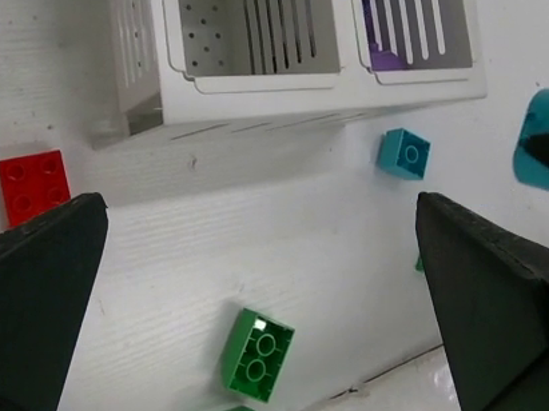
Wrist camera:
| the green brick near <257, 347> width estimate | 4 cm. |
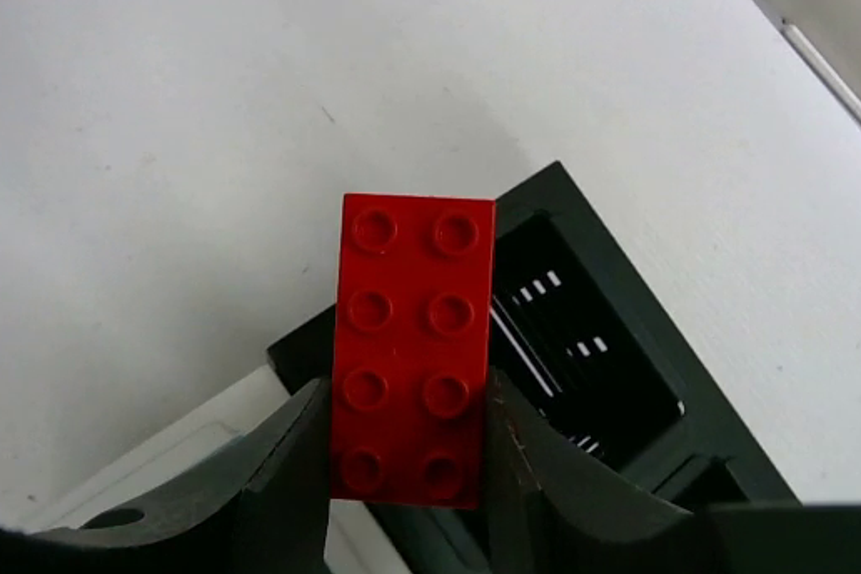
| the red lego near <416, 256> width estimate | 3 cm. |
